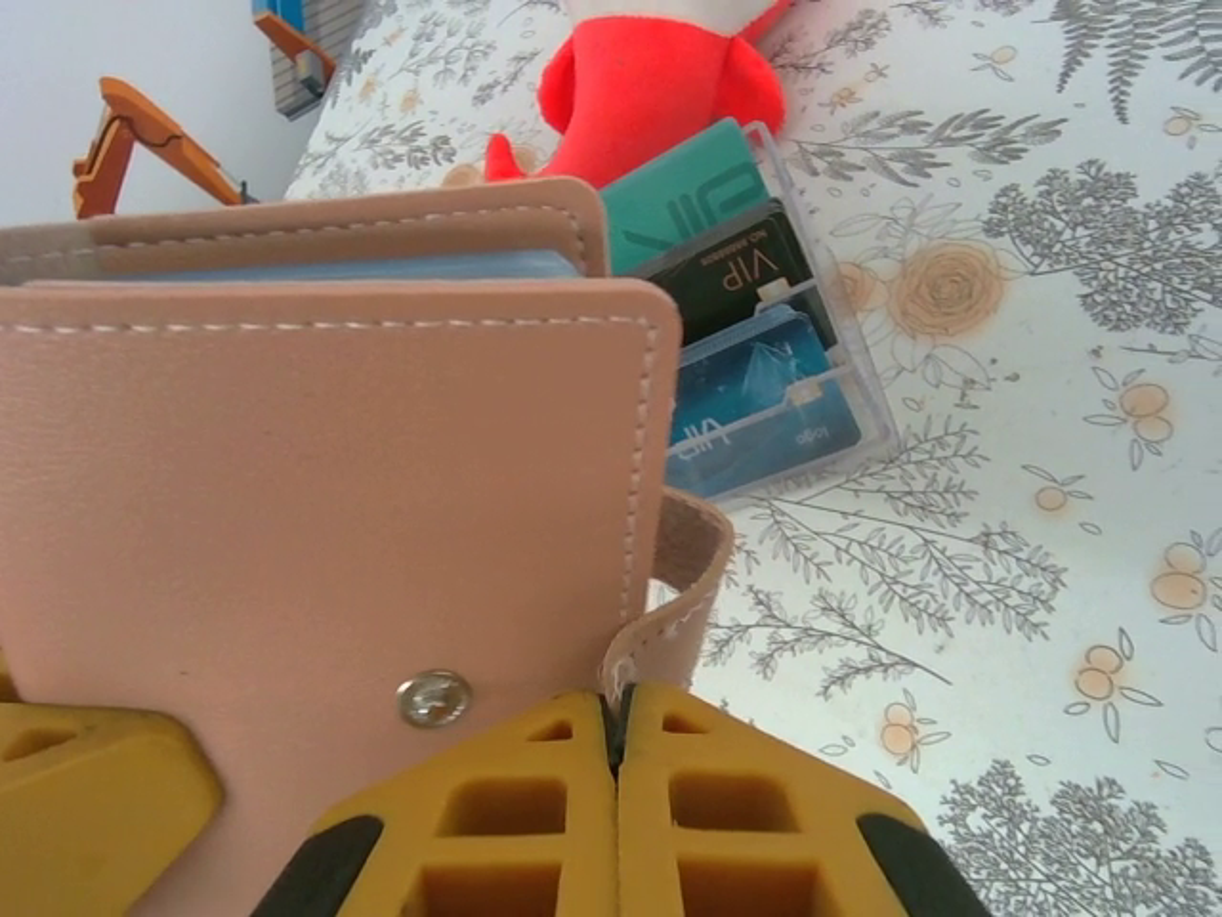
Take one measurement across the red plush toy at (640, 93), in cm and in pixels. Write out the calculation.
True size ≈ 11.7 cm
Edges: (539, 93), (781, 93)
Apparent size = 781 - 539 = 242 px
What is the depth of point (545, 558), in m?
0.083
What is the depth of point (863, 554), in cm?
27.3
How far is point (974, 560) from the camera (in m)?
0.254
